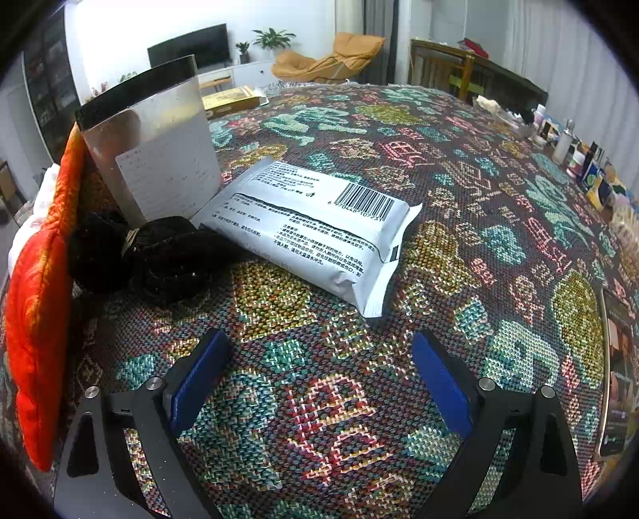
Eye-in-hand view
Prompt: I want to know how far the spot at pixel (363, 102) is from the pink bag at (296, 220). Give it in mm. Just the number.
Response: Not in frame.

Prompt: Find a silver-white packet. Give the pixel, then the depth in mm.
Response: (320, 224), 130mm

